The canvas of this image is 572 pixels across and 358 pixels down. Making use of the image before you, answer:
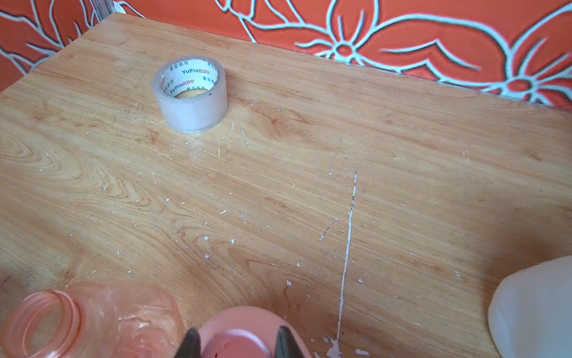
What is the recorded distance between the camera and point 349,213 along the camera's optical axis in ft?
0.965

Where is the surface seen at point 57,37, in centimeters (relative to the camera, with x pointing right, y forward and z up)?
(-45.4, 48.0, 26.2)

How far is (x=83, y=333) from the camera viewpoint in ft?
0.346

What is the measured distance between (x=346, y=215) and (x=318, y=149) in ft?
0.289

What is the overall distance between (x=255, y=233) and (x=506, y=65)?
39.9 cm

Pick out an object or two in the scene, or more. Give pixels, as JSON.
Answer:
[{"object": "transparent bottle", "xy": [92, 351]}]

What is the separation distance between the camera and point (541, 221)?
1.006 feet

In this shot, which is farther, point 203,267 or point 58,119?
point 58,119

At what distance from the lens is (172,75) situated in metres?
0.358

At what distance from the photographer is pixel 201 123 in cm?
33.9

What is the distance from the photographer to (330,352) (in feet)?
0.717

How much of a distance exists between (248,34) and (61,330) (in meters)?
0.504

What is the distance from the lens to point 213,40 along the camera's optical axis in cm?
47.5

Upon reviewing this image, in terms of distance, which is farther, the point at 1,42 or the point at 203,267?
the point at 1,42

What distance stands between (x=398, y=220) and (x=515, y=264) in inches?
3.79

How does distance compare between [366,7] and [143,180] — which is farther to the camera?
[366,7]

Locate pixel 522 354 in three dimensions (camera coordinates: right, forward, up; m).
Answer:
(0.157, 0.214, -0.112)

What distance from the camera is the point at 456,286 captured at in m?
0.261
